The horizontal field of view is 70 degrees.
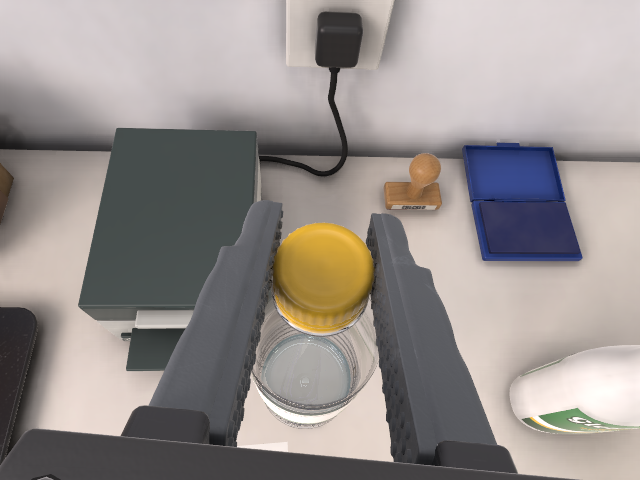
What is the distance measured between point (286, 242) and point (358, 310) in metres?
0.03

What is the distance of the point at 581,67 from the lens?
0.45 metres

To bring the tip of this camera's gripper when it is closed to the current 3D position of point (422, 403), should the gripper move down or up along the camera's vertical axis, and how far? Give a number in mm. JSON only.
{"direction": "down", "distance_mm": 35}

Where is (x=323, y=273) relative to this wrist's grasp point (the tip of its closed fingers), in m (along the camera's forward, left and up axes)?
(-0.034, 0.001, -0.014)

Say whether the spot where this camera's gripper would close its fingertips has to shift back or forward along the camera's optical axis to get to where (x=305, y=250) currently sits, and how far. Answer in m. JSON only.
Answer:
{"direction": "back", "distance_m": 0.031}

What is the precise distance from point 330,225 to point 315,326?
0.03 meters

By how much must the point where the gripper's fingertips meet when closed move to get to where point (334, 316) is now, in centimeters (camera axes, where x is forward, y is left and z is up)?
(-3.8, -0.2, -2.6)

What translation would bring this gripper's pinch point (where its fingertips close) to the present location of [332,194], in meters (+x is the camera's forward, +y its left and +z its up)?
(0.346, -0.012, 0.047)

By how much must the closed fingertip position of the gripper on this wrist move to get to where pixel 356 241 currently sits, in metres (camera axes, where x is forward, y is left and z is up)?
(-0.029, -0.009, -0.005)

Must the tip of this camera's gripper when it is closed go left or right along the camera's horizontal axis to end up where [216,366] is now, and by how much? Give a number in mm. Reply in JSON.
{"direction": "left", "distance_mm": 21}

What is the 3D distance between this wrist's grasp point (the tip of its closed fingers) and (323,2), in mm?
255

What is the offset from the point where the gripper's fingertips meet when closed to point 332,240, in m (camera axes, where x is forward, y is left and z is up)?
(-0.029, -0.002, -0.005)

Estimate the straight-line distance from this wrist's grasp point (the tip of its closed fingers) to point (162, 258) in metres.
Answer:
0.22

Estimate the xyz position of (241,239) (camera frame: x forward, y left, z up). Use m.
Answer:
(0.135, 0.023, 0.000)

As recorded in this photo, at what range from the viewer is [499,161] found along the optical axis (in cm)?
54.4

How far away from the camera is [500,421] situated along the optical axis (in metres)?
0.42

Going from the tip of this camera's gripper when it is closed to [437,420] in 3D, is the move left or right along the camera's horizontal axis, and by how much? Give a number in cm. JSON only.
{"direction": "right", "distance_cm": 1.9}

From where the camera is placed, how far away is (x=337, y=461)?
0.06 m

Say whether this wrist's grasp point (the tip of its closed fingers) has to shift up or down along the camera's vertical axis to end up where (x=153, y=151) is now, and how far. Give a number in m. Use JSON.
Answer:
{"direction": "up", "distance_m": 0.072}

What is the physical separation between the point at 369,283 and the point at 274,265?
0.03 metres
